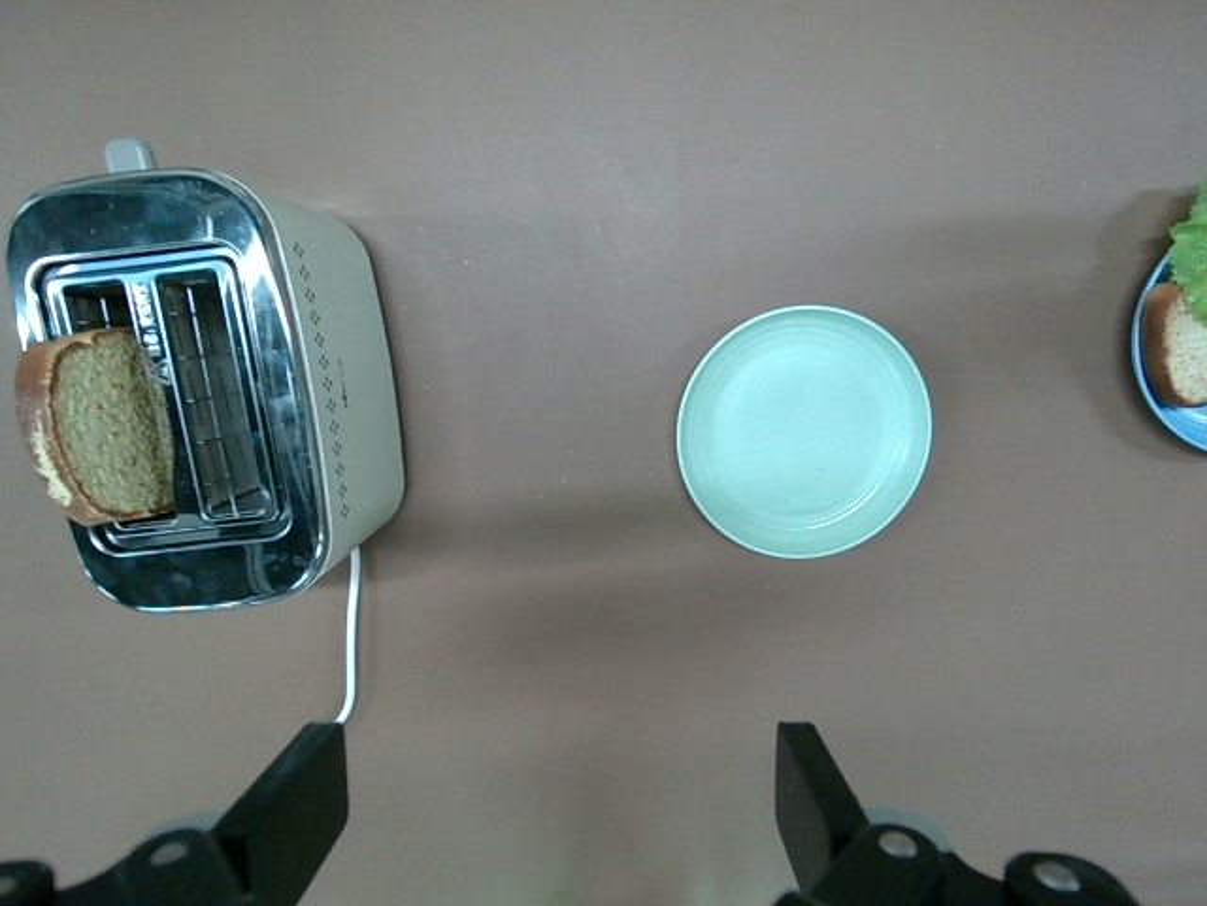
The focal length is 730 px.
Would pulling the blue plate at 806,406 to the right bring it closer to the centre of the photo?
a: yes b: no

b

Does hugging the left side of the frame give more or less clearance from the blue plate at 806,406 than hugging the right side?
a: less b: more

b

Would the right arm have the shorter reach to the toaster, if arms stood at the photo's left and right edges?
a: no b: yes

a

